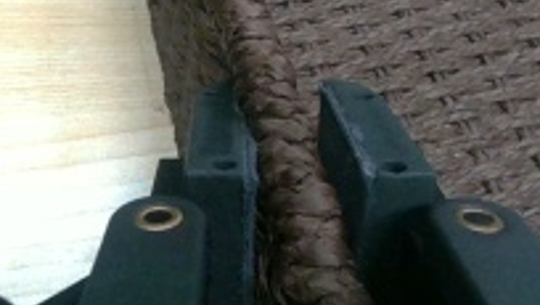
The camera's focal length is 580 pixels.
how far the spot at (x=54, y=186) from the spot at (x=461, y=75)
I need it in centimetres. Leave out the unit.
Answer: 16.5
Which is at a greater distance from the camera, the spot at (x=46, y=83) or the spot at (x=210, y=192)?
Answer: spot at (x=46, y=83)
What depth does the camera see the spot at (x=54, y=186) at (centimetres)? Leave out the unit.
Answer: 19.5
Does the spot at (x=350, y=194) appear closer to the camera than the spot at (x=461, y=75) in this picture? Return a boolean.
Answer: true
Where along the depth axis is the spot at (x=464, y=194), counting from the camera (centimetres)? Leave out the unit.
Answer: 20.9
